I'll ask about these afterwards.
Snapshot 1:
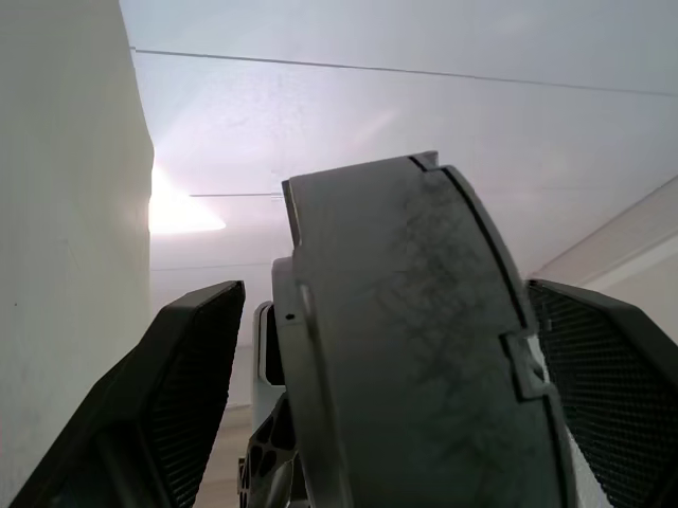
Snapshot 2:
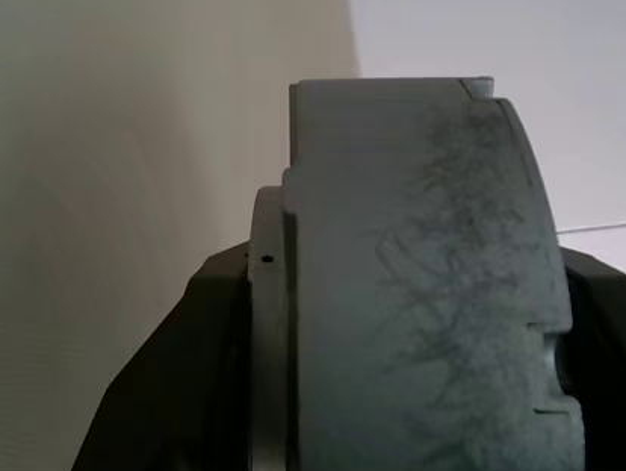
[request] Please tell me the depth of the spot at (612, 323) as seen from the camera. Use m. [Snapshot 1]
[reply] 0.073 m
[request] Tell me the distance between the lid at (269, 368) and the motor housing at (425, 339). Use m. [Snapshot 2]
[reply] 0.020 m
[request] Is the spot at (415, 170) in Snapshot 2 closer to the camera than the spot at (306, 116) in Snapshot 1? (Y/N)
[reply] Y
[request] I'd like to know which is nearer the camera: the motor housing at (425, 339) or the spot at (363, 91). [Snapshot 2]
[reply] The motor housing at (425, 339)
